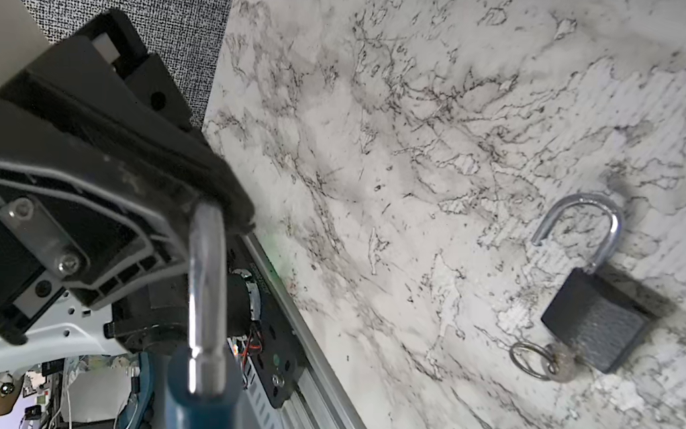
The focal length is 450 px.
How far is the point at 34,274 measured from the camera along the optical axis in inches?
4.99

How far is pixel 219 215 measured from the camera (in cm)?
7.6

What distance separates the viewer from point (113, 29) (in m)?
0.144

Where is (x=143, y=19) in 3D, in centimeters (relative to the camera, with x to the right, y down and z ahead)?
(-26.4, -24.5, 55.2)

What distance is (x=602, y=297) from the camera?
223mm

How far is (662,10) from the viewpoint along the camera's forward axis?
8.79 inches

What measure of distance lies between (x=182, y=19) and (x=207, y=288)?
60.6 centimetres

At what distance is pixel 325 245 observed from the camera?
38.8cm

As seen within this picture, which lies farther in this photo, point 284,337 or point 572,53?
point 284,337

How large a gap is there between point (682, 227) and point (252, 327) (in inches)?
13.29

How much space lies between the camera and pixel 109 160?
0.277ft

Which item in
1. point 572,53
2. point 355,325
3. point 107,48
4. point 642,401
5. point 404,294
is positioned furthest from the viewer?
point 355,325

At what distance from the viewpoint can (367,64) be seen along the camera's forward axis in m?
0.352

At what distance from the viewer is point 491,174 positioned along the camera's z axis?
27.6cm

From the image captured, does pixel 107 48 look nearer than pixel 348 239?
Yes

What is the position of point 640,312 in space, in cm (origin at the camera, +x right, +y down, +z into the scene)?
(10.9, 3.6, 21.7)

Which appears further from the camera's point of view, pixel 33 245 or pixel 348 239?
pixel 348 239

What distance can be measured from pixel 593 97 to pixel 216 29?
19.96 inches

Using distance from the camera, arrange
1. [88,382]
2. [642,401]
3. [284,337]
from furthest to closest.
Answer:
[88,382] > [284,337] > [642,401]

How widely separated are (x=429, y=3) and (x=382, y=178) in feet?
0.354

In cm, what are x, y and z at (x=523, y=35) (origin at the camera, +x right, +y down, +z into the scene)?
(8.6, -8.6, 26.5)

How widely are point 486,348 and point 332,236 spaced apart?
14.3 centimetres

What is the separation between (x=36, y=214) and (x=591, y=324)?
0.222 meters
